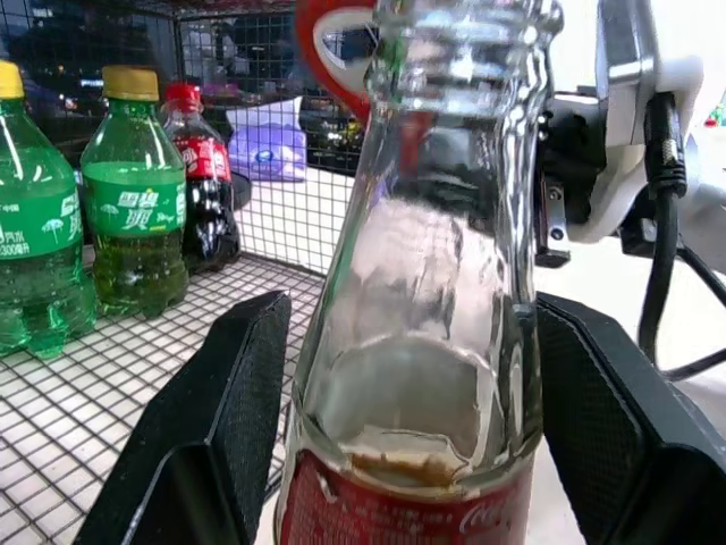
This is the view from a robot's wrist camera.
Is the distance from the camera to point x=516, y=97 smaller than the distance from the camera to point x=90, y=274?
yes

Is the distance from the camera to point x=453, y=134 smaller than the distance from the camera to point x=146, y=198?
yes

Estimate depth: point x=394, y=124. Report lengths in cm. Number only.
8.0

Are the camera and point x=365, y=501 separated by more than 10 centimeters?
no

